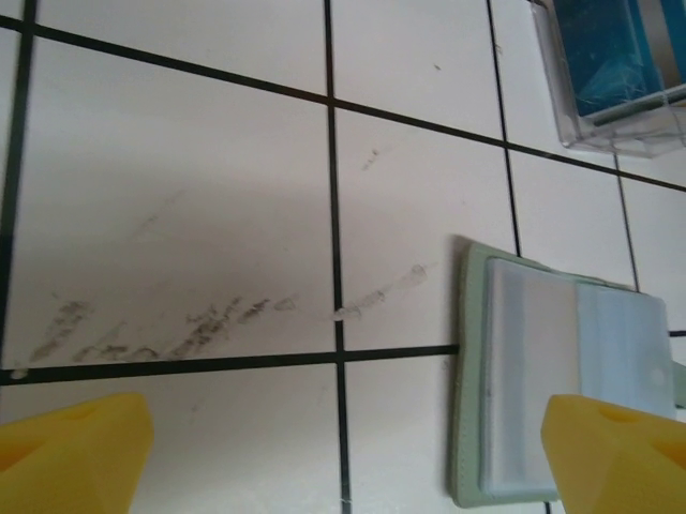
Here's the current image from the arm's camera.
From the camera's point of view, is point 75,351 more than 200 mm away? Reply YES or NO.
NO.
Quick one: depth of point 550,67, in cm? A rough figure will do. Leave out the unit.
25
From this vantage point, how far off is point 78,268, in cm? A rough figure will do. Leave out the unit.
12
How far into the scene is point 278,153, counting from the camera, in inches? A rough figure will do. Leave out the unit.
6
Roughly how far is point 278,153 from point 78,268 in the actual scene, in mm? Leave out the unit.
75
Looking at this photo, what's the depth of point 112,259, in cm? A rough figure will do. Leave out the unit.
12
